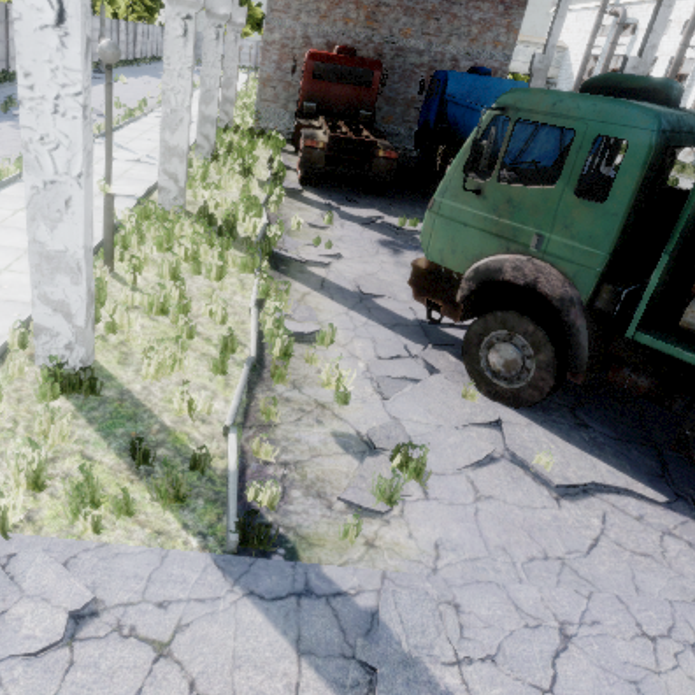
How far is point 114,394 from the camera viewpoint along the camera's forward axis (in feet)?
19.9

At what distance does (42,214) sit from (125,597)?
3804 mm

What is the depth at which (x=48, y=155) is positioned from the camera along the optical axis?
16.9ft

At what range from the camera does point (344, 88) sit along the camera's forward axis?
20.6 metres

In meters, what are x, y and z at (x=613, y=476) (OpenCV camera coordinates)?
(2.84, 1.37, 6.59)

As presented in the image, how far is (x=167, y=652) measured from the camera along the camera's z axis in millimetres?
3784

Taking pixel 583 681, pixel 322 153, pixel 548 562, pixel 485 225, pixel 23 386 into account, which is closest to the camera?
pixel 583 681

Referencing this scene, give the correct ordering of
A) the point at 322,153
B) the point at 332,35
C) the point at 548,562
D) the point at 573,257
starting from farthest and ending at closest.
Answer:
the point at 332,35 → the point at 322,153 → the point at 573,257 → the point at 548,562

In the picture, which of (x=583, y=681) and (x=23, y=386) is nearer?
(x=583, y=681)

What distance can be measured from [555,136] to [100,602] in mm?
15368

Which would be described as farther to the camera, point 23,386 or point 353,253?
point 353,253

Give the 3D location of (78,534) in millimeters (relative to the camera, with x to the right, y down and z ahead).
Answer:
(-2194, 1502, 4402)

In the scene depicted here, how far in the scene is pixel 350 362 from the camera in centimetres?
778

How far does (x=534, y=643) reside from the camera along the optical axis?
449cm

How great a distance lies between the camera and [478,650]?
435 cm

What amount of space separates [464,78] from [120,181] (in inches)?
494

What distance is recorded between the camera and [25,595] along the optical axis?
12.7 ft

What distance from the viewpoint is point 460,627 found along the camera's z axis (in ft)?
14.6

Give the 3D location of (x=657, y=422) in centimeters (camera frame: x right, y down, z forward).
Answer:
(397, 93, 792)

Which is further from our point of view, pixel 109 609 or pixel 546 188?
pixel 546 188

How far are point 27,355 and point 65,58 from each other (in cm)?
343

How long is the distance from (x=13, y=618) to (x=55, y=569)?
41 cm

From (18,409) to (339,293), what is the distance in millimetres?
5656
